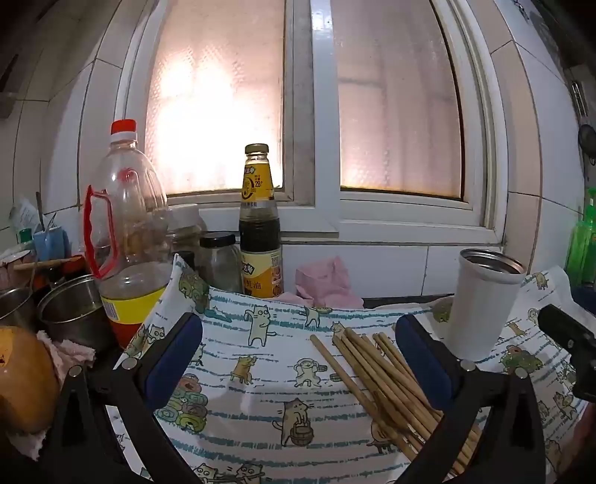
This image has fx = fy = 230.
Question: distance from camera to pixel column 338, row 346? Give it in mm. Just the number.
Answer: 249

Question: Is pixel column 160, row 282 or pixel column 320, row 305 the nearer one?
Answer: pixel column 160, row 282

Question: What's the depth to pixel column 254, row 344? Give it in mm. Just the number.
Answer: 252

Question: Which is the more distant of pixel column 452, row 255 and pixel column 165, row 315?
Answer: pixel column 452, row 255

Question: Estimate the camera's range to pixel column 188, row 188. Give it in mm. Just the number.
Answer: 401

